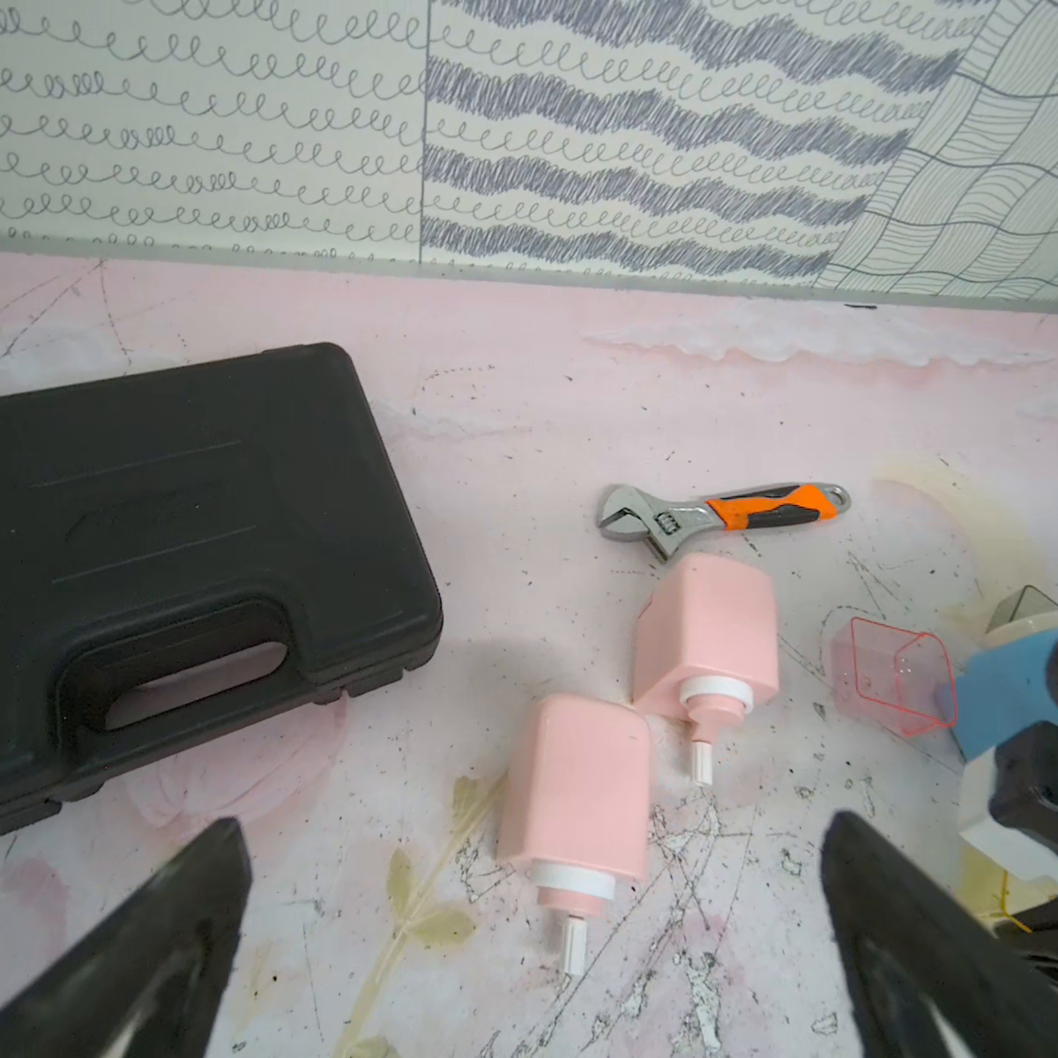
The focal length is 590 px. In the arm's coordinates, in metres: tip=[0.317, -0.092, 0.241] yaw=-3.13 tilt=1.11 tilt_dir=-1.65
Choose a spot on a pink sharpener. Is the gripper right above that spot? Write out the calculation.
Pink sharpener: pixel (577, 796)
Where the gripper would land: (449, 930)
Offset right in the image ~ 0.043 m
Offset up in the image ~ 0.039 m
Image right, in the arm's axes = (cos(yaw), sin(yaw)) = (cos(-3.13), sin(-3.13)) = (-1.000, -0.012)
Image up, in the arm's axes = (-sin(yaw), cos(yaw)) = (0.012, -1.000)
Move = offset right * image right + offset up * image up = 0.043 * (-1.000, -0.012) + 0.039 * (0.012, -1.000) = (-0.043, -0.040) m
Target = tip + move = (0.317, -0.092) + (-0.043, -0.040) = (0.274, -0.132) m
Length of the move = sqrt((-0.043)**2 + (-0.040)**2) = 0.059 m
Lined up (within 0.02 m)? 0.059 >= 0.02, so no
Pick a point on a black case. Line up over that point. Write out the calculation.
Black case: pixel (114, 587)
Where the gripper would land: (449, 930)
Offset right in the image ~ -0.161 m
Offset up in the image ~ 0.114 m
Image right, in the arm's axes = (cos(yaw), sin(yaw)) = (cos(-3.13), sin(-3.13)) = (-1.000, -0.012)
Image up, in the arm's axes = (-sin(yaw), cos(yaw)) = (0.012, -1.000)
Move = offset right * image right + offset up * image up = -0.161 * (-1.000, -0.012) + 0.114 * (0.012, -1.000) = (0.162, -0.112) m
Target = tip + move = (0.317, -0.092) + (0.162, -0.112) = (0.479, -0.204) m
Length of the move = sqrt(0.162**2 + (-0.112)**2) = 0.197 m
Lined up before the move (within 0.02 m)? 0.197 >= 0.02, so no
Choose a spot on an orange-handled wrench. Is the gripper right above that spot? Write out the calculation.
Orange-handled wrench: pixel (726, 512)
Where the gripper would land: (449, 930)
Offset right in the image ~ 0.173 m
Offset up in the image ~ 0.231 m
Image right, in the arm's axes = (cos(yaw), sin(yaw)) = (cos(-3.13), sin(-3.13)) = (-1.000, -0.012)
Image up, in the arm's axes = (-sin(yaw), cos(yaw)) = (0.012, -1.000)
Move = offset right * image right + offset up * image up = 0.173 * (-1.000, -0.012) + 0.231 * (0.012, -1.000) = (-0.170, -0.233) m
Target = tip + move = (0.317, -0.092) + (-0.170, -0.233) = (0.147, -0.325) m
Length of the move = sqrt((-0.170)**2 + (-0.233)**2) = 0.288 m
Lined up (within 0.02 m)? 0.288 >= 0.02, so no
